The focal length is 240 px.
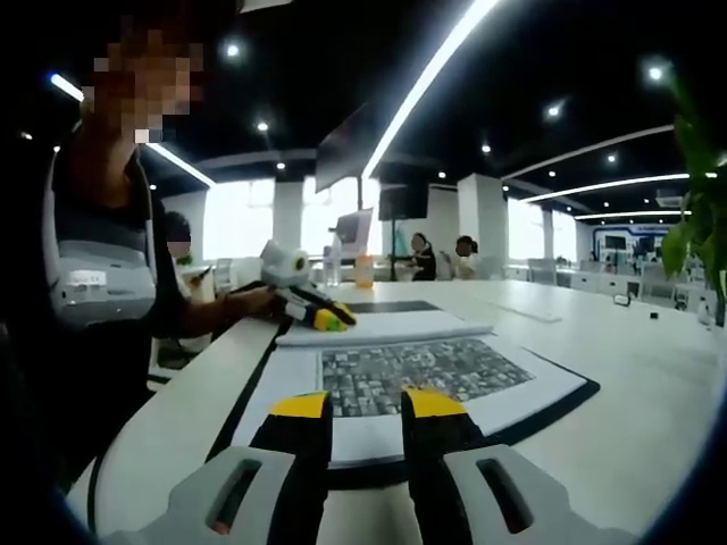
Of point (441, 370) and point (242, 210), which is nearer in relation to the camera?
point (441, 370)

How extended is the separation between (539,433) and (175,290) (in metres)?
0.608

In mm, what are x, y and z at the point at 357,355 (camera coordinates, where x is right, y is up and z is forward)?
(-9, -80, 249)

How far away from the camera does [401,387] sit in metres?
0.188

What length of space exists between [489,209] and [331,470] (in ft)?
16.368

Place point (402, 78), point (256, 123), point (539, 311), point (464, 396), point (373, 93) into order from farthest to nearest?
point (256, 123)
point (373, 93)
point (402, 78)
point (539, 311)
point (464, 396)

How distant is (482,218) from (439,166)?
52.53 inches

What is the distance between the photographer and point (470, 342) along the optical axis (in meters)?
0.278

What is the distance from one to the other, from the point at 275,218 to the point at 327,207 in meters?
1.091

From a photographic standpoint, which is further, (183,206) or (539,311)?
(183,206)

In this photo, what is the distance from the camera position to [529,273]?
2605 mm

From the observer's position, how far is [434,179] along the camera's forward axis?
4.801 metres

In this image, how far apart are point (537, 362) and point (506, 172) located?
5193mm

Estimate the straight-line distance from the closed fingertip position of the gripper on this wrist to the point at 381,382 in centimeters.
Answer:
7.6

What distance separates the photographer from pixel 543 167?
344.7 cm

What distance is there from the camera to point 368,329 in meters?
0.359

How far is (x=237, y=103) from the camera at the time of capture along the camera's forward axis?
2164 millimetres

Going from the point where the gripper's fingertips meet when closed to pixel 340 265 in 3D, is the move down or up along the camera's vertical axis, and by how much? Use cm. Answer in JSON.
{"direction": "up", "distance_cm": 11.5}

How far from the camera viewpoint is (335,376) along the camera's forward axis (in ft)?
0.676

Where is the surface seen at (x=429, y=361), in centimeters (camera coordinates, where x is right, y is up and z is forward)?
(6.6, -8.4, 23.5)

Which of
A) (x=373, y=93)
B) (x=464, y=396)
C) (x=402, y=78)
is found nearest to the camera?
(x=464, y=396)

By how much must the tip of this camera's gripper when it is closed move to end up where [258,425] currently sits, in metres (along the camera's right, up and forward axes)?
(-0.083, -0.041, 0.000)

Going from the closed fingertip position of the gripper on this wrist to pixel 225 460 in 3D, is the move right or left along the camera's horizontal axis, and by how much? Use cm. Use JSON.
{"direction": "left", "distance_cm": 5.8}

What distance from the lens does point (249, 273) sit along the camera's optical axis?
14.138 ft

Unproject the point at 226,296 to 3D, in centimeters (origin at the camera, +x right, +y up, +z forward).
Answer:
(-28.2, -3.2, 43.0)

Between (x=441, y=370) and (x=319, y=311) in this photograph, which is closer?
(x=441, y=370)

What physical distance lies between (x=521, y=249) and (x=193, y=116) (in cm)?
682.7
